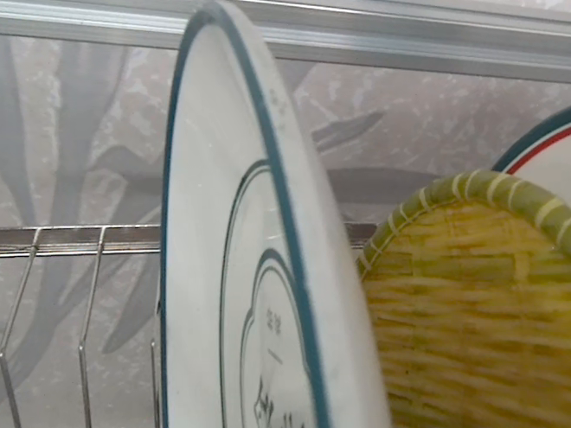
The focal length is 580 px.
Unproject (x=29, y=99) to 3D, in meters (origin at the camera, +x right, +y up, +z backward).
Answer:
(-0.142, 0.063, -0.363)

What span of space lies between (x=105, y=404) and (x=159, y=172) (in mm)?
237

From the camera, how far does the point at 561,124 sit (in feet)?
0.585

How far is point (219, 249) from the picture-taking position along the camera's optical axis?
0.626ft

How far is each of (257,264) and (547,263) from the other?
0.076 meters

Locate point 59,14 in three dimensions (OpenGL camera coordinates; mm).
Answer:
(-104, 90, -295)

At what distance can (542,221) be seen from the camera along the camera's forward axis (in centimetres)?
13.0

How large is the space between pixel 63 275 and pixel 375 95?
0.253 meters

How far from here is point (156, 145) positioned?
38.7cm

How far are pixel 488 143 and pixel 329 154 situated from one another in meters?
0.113

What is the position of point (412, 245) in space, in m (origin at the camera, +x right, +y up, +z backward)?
(0.045, -0.010, -0.200)

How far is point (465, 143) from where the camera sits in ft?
1.298

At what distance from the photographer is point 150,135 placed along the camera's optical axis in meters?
0.382

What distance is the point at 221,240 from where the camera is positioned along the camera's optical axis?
0.616 ft

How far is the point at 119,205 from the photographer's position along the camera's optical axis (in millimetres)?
416

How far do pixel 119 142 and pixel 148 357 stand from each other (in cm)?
20.0

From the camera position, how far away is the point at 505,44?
1.011 feet
